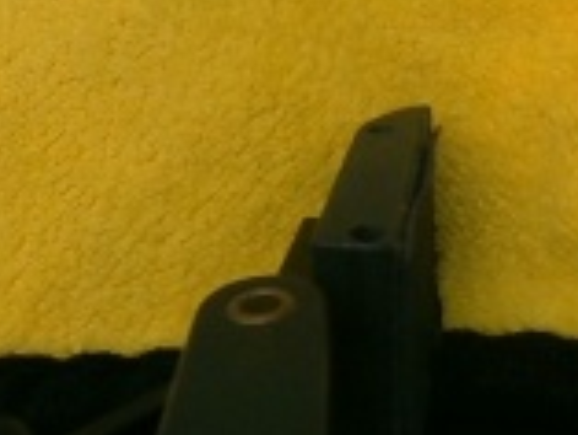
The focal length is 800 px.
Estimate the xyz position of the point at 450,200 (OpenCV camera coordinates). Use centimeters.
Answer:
(2.0, -0.2, 9.8)

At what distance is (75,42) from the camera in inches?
4.92

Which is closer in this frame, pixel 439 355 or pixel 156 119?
pixel 439 355

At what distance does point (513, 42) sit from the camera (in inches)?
4.00

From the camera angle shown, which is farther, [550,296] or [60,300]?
[60,300]

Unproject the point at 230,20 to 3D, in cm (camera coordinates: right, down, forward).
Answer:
(-0.8, -2.8, 11.7)

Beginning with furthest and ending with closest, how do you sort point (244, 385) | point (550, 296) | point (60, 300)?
point (60, 300) → point (550, 296) → point (244, 385)

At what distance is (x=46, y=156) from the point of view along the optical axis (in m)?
0.121

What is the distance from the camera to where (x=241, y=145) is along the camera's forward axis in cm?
11.1

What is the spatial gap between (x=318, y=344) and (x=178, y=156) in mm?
53

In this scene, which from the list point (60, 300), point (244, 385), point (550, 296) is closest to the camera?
point (244, 385)

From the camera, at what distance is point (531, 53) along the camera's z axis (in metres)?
0.099

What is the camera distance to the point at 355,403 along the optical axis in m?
0.075

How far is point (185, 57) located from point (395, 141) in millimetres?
40

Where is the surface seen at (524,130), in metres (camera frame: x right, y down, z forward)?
(0.029, -0.011, 0.096)

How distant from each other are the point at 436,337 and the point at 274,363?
1.25 inches

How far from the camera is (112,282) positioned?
0.111 metres

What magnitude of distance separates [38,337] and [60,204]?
17mm

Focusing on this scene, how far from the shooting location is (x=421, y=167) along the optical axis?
8.7 centimetres

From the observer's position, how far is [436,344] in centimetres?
9.0

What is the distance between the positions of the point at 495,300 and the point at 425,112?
2.4 centimetres
